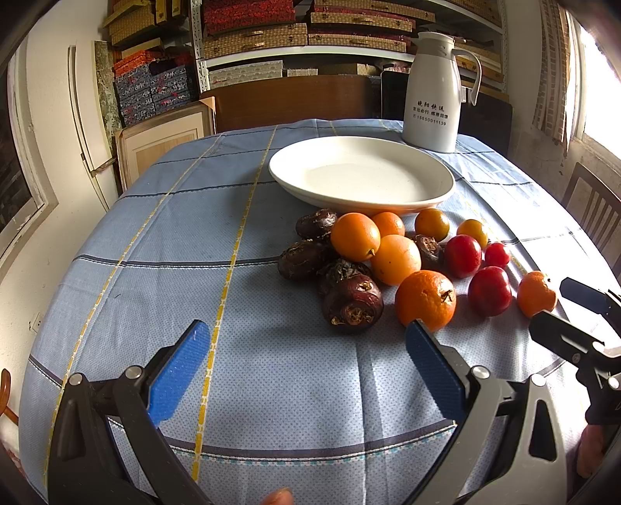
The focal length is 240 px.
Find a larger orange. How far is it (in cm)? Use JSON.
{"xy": [425, 297], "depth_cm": 13.8}
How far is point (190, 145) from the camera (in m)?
0.56
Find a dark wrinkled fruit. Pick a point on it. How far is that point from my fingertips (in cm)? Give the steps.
Where the fingertips would meet: at (306, 318), depth ~ 13.1 cm
Dark wrinkled fruit: at (352, 307), depth ~ 14.7 cm
Ahead = object depth - fingertip depth = 14.7 - 13.1 = 1.6 cm
Right of the fingertips ~ 2.9 cm
Down from the fingertips ~ -0.2 cm
Straight-line distance = sqrt(ahead**2 + right**2 + down**2) = sqrt(1.6**2 + 2.9**2 + (-0.2)**2) = 3.3 cm
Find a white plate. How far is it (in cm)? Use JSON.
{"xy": [344, 174], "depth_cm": 33.6}
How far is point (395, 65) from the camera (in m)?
0.96
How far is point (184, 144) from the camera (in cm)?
57.5
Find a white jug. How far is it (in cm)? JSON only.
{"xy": [434, 97], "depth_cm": 38.0}
